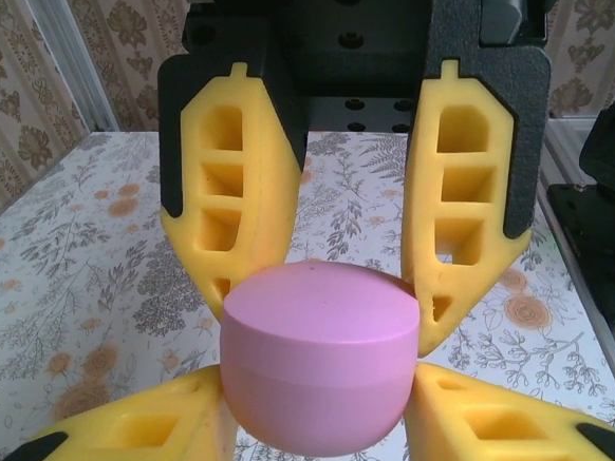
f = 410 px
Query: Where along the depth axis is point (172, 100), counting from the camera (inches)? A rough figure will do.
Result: 4 in
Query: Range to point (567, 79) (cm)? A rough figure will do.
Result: 61 cm
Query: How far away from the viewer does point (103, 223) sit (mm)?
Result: 532 mm
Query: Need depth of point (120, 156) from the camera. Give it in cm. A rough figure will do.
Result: 66 cm
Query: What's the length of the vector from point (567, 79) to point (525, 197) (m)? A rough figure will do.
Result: 0.67 m
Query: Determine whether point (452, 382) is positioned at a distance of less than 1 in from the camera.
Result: nope
